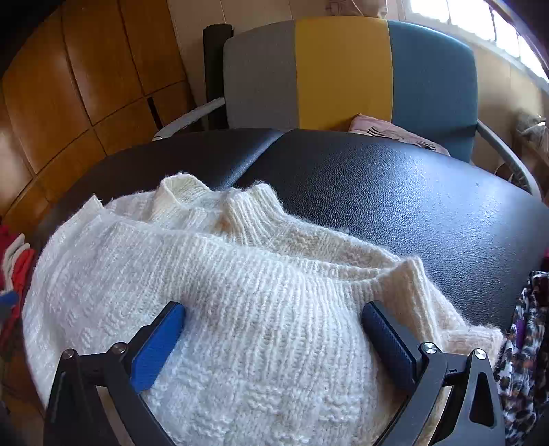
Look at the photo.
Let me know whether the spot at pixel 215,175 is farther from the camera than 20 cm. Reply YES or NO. YES.
